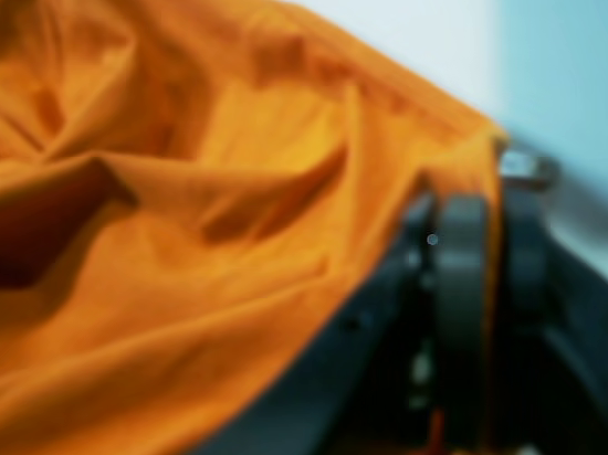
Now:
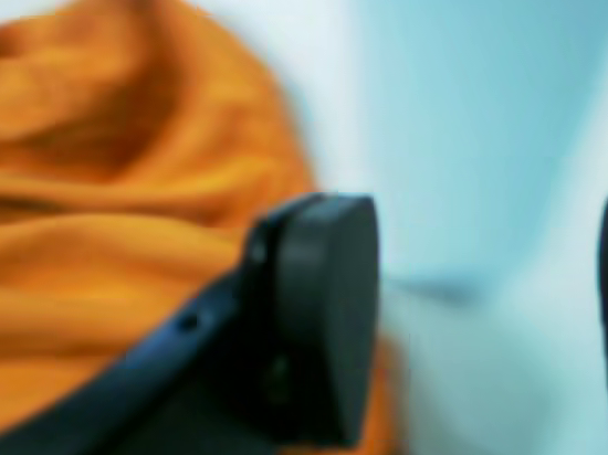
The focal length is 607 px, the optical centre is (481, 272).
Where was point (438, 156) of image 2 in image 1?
[577, 62]
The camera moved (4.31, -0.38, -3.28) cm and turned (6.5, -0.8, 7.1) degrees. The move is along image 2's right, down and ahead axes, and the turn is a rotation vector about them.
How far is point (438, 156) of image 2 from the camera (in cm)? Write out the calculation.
In image 1: (577, 62)
Lens distortion: small
With the camera's turn undone = (577, 62) rotated by (-6.5, 0.8, -7.1) degrees = (561, 126)
Disparity in x = 561 - 438 = 123 px
Pixels from centre = 561 - 481 = 80 px
Depth = (focal length * move right - pixels from centre * move ahead) / disparity = (607 * 4.31 - 80 * (-3.28)) / 123 = (2616.17 - (-262.4)) / 123 = 2878.57 / 123 = 23.4 cm
